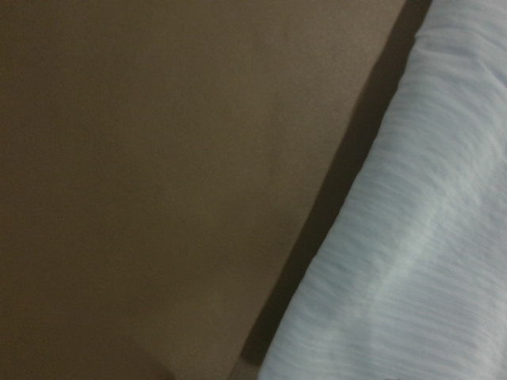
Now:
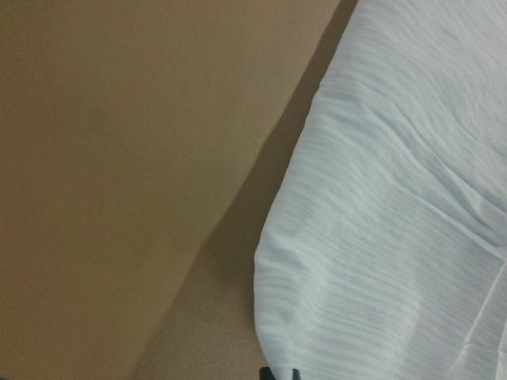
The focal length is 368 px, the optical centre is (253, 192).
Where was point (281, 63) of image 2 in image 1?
[368, 12]
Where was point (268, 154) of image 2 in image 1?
[353, 127]
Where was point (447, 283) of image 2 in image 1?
out of view
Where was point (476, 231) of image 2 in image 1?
out of view
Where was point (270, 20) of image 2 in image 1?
out of view
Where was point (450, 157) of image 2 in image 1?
out of view
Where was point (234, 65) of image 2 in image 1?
[313, 12]
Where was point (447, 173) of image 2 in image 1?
out of view
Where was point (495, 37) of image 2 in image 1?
out of view
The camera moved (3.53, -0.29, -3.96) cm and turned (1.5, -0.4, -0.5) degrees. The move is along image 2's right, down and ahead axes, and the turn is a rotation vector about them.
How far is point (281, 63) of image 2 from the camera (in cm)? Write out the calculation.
Same point in image 1: (368, 12)
Lens distortion: small
With the camera's turn undone = (368, 12) rotated by (-1.5, 0.4, 0.5) degrees = (371, 24)
Shift in x = 371 - 281 = 90 px
Pixels from centre = 371 - 253 = 118 px
Depth = (focal length · move right - pixels from centre · move ahead) / shift = (368 · 3.53 - 118 · (-3.96)) / 90 = (1299.04 - (-467.28)) / 90 = 1766.32 / 90 = 19.6 cm
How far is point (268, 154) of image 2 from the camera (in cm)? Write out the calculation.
Same point in image 1: (353, 127)
Lens distortion: small
With the camera's turn undone = (353, 127) rotated by (-1.5, 0.4, 0.5) degrees = (356, 138)
Shift in x = 356 - 268 = 88 px
Pixels from centre = 356 - 253 = 103 px
Depth = (focal length · move right - pixels from centre · move ahead) / shift = (368 · 3.53 - 103 · (-3.96)) / 88 = (1299.04 - (-407.88)) / 88 = 1706.92 / 88 = 19.4 cm
